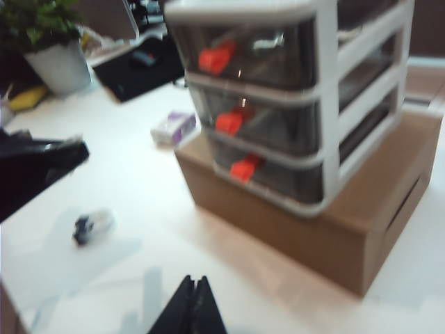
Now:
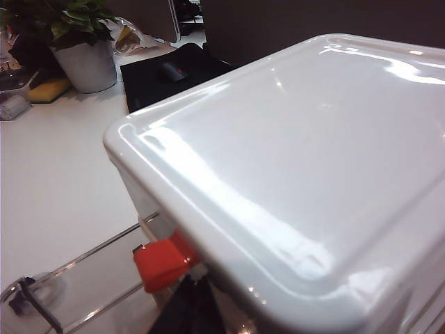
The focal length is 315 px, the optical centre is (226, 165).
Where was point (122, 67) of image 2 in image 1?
[92, 66]
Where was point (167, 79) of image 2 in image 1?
[141, 65]
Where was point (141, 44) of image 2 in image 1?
[103, 47]
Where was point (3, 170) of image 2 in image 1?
hidden
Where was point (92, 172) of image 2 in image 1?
[100, 145]
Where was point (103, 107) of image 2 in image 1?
[87, 100]
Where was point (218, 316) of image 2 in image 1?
on the gripper
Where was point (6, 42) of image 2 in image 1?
out of view
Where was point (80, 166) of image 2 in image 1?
[87, 143]
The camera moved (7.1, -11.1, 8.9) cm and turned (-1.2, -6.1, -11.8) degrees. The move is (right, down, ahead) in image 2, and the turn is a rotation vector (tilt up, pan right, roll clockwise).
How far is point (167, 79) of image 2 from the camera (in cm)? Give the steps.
Match in image 1: (141, 65)
Lens distortion: small
Without the rotation = (141, 65) rotated by (1.2, 6.1, 11.8) degrees = (198, 48)
Shift in x = 198 - 167 = 31 px
Pixels from centre = 198 - 226 = -28 px
Depth = (focal length × move right - pixels from centre × move ahead) / shift = (315 × 7.1 - (-28) × 8.9) / 31 = (2236.5 - (-249.2)) / 31 = 2485.7 / 31 = 80.2 cm
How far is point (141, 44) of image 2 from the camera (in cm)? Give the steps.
Match in image 1: (103, 47)
Lens distortion: small
Without the rotation = (103, 47) rotated by (1.2, 6.1, 11.8) degrees = (166, 24)
Shift in x = 166 - 141 = 25 px
Pixels from centre = 166 - 226 = -60 px
Depth = (focal length × move right - pixels from centre × move ahead) / shift = (315 × 7.1 - (-60) × 8.9) / 25 = (2236.5 - (-534)) / 25 = 2770.5 / 25 = 110.8 cm
